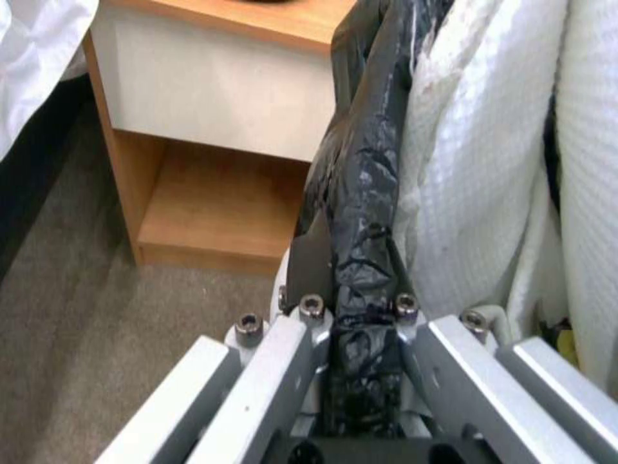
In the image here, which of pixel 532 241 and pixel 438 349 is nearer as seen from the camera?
pixel 438 349

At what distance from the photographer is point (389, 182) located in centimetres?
10.5

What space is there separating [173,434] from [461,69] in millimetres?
116

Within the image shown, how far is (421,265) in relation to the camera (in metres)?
0.125

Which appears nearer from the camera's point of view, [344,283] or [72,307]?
[344,283]

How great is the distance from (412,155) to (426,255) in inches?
1.22

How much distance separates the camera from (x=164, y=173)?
2.339ft

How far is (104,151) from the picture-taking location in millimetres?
791

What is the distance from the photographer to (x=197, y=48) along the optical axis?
1.262 feet

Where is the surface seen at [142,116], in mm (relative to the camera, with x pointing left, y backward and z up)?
(230, -441, 122)

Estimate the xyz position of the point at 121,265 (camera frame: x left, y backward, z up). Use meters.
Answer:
(0.388, -0.662, -0.051)

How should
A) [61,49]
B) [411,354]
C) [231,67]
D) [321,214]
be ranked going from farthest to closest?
1. [231,67]
2. [61,49]
3. [321,214]
4. [411,354]

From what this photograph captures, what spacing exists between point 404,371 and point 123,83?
17.65 inches

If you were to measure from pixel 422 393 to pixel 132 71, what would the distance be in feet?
1.452

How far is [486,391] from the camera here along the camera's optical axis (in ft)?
0.218

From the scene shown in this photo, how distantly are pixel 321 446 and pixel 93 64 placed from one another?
0.465m

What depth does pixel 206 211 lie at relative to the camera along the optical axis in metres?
0.693

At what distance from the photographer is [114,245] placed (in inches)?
26.74

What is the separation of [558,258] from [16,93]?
15.57 inches

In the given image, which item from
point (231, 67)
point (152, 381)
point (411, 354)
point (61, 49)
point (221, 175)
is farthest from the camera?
point (221, 175)

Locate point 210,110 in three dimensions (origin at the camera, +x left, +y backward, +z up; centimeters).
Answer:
(13.5, -44.2, 12.9)

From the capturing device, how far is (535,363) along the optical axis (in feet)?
0.238

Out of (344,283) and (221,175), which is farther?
(221,175)
